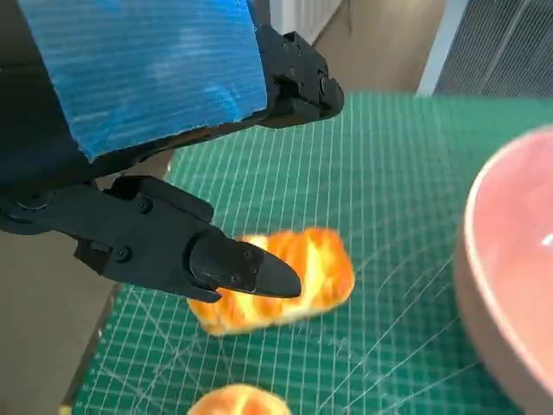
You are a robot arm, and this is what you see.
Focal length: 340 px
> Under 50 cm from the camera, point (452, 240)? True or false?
True.
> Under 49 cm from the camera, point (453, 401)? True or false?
True.
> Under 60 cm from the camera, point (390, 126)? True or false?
True.
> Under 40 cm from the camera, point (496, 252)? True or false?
True.
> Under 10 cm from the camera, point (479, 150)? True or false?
False.
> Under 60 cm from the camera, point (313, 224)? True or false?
True.
